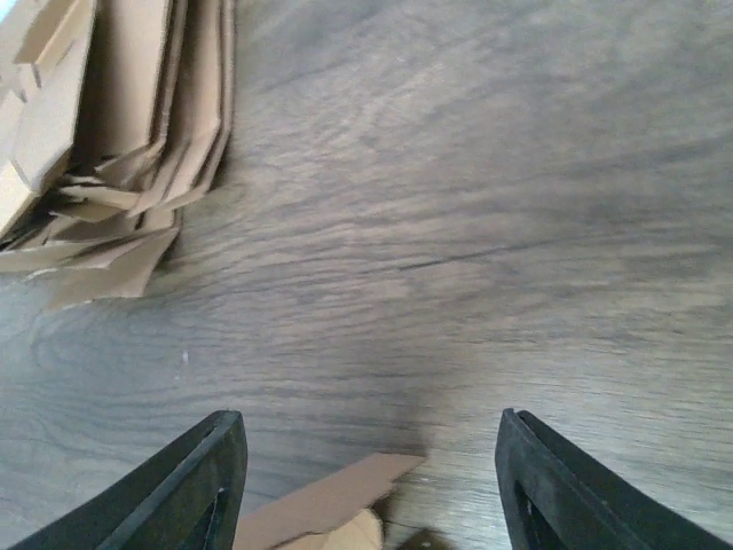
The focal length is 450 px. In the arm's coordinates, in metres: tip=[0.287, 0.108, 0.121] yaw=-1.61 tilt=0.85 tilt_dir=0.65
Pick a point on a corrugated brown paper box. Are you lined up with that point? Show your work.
Corrugated brown paper box: at (118, 86)
Going straight down, the gripper lands at: (530, 398)
Error right in the picture: about -0.340 m
Error up in the picture: about 0.256 m
Picture right, in the arm's axes = (cos(yaw), sin(yaw)) = (cos(-1.61), sin(-1.61)) = (-0.039, -0.999)
Picture up, in the arm's axes = (-sin(yaw), cos(yaw)) = (0.999, -0.039)
Move = error right * picture right + error up * picture up = -0.340 * (-0.039, -0.999) + 0.256 * (0.999, -0.039) = (0.269, 0.330) m
Goal = tip + move = (0.287, 0.108) + (0.269, 0.330) = (0.556, 0.438) m
Distance to move = sqrt(0.269^2 + 0.330^2) = 0.426 m
Lined up (within 0.02 m)? 0.426 >= 0.02, so no
